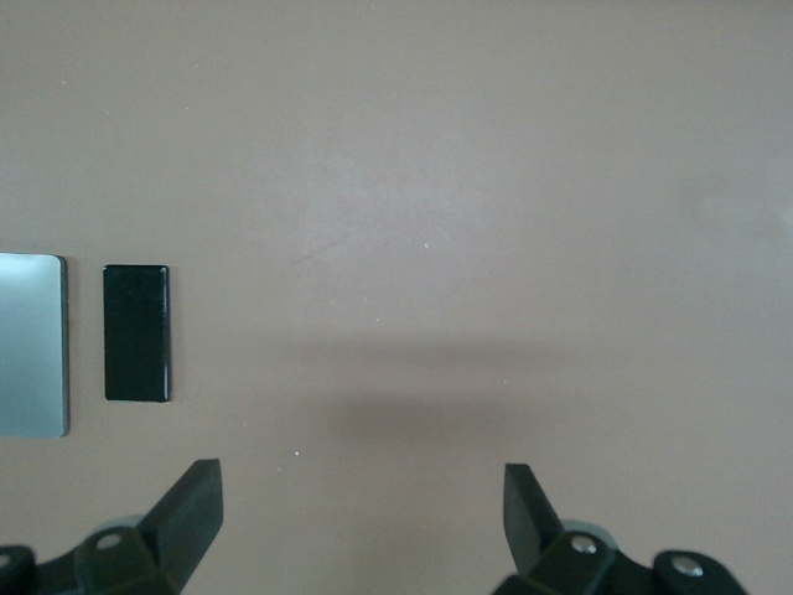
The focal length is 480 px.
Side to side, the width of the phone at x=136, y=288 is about 7.4 centimetres.
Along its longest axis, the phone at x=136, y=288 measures 15.5 centimetres.
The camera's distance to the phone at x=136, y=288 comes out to 53.7 centimetres.
